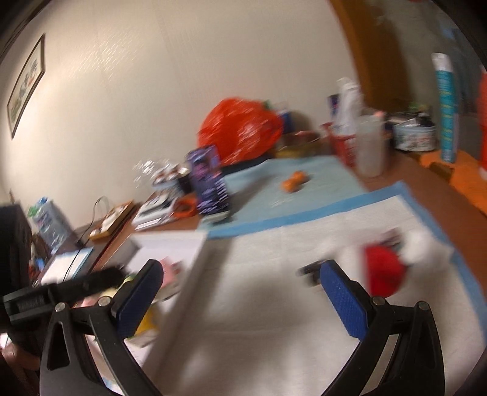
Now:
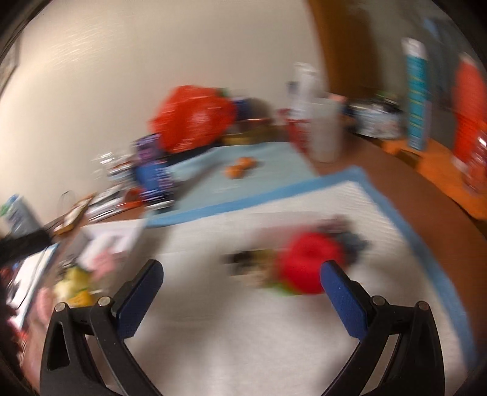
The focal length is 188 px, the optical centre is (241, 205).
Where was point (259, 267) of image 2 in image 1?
hidden
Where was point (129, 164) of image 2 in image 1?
[175, 174]
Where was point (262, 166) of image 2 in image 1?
[313, 180]
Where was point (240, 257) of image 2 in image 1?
[309, 270]
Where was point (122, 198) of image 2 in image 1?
[170, 208]
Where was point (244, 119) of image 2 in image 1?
[288, 132]
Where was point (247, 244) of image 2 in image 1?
[311, 257]
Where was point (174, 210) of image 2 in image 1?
[232, 221]
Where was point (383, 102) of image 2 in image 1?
[416, 115]
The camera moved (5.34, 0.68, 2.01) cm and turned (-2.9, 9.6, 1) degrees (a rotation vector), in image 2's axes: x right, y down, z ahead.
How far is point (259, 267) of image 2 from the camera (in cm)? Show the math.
Match in image 1: hidden, so can't triangulate
Estimated depth ~ 20.2 cm
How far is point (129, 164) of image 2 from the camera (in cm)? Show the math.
Match in image 1: (175, 174)
Lens distortion: too large to triangulate
Estimated depth ~ 55.2 cm
